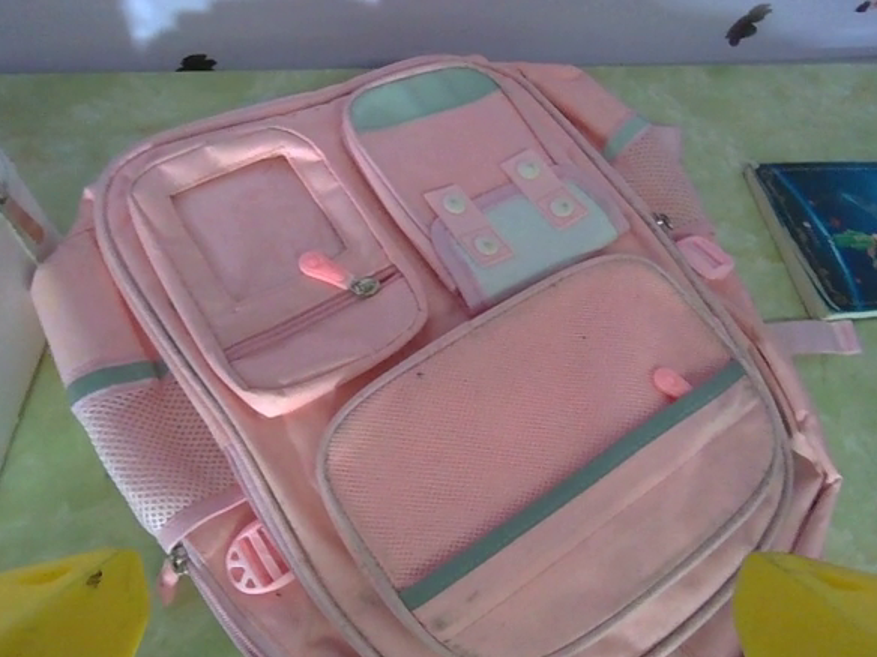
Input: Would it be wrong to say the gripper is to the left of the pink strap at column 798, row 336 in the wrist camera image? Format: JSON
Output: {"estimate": "no"}
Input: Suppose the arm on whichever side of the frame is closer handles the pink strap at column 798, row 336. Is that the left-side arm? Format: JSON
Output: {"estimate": "no"}
